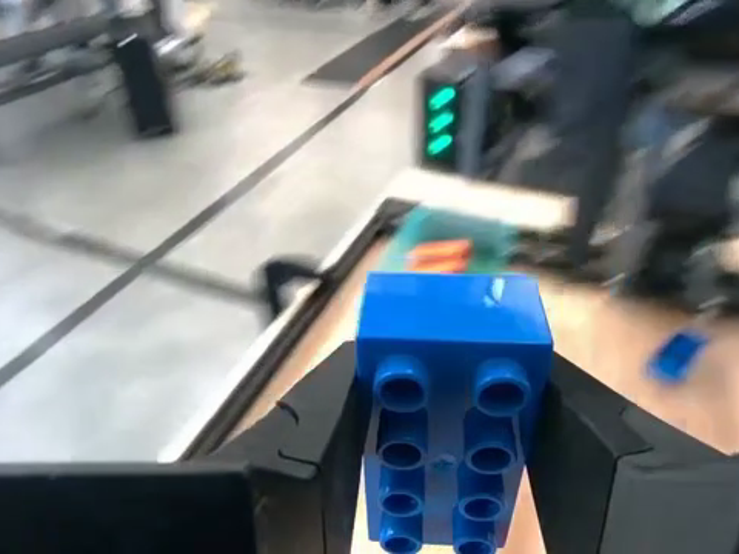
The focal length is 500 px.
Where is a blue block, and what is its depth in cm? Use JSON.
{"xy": [454, 336], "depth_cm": 8.7}
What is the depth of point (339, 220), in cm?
239.6
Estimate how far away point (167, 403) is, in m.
1.556
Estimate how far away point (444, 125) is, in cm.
245.2
